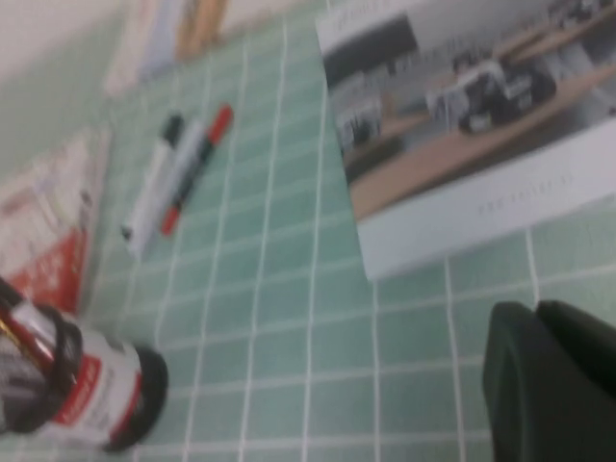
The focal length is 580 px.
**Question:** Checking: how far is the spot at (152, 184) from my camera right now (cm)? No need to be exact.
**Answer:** Close to 52 cm.

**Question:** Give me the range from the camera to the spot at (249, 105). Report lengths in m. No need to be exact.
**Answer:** About 0.52 m.

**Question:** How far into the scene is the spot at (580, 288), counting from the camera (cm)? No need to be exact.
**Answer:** Close to 29 cm.

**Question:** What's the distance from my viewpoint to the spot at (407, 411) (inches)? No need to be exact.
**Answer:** Estimated at 12 in.

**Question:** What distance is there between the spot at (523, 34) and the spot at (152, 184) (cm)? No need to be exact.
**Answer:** Best guess: 32 cm.

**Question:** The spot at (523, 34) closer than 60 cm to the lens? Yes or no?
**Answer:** yes

